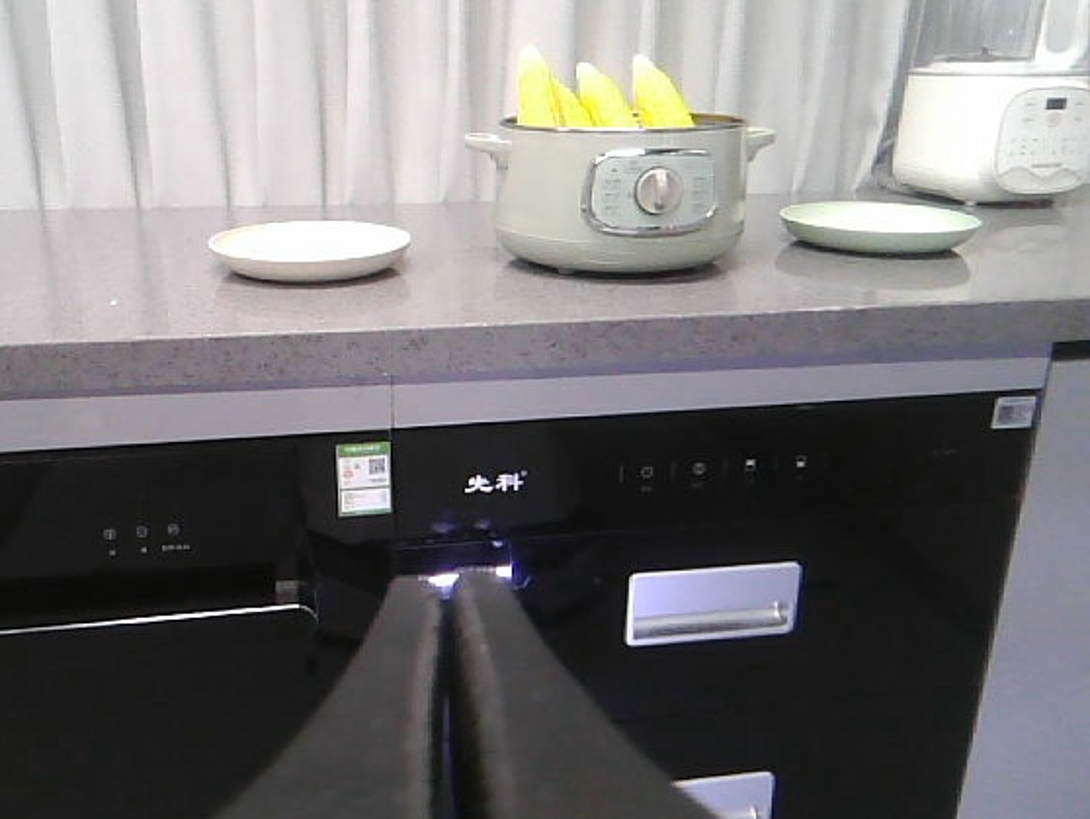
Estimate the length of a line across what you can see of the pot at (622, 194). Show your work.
Actual size ≈ 22.7 cm
Edge pixels: (498, 197), (744, 192)
Size in pixels = √((744 − 498)² + (197 − 192)²) = 246 px
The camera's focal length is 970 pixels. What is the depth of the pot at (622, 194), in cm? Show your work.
Distance from the camera = focal length × actual size / size in pixels = 970 × 22.7 / 246 = 89.5 cm
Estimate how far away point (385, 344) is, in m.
0.757
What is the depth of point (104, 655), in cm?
80.5
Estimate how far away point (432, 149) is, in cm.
134.4
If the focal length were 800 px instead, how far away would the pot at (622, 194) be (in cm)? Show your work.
Distance from the camera = focal length × actual size / size in pixels = 800 × 22.7 / 246 = 73.8 cm
